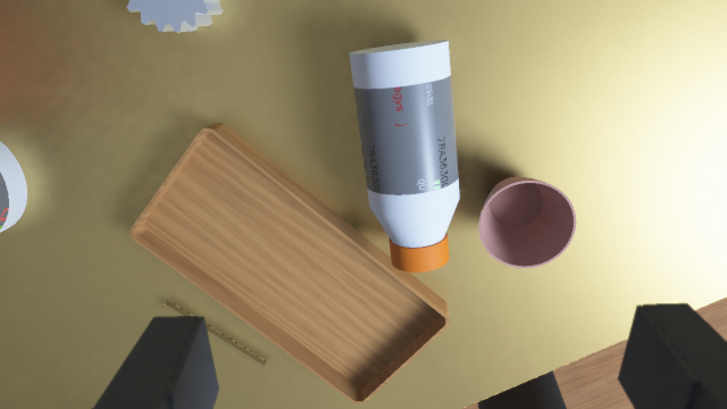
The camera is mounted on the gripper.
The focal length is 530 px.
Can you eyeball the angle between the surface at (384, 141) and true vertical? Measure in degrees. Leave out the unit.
65

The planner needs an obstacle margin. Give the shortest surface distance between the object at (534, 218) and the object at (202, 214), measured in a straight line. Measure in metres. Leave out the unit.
0.049

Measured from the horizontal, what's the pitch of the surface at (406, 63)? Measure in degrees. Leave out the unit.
9

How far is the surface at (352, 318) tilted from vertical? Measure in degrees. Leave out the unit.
90

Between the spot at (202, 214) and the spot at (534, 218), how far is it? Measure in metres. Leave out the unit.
0.184

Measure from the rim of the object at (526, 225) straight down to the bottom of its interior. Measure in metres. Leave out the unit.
0.031

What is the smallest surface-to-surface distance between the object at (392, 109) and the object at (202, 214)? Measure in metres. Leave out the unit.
0.009

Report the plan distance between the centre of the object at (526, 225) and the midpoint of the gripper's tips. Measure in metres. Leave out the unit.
0.060

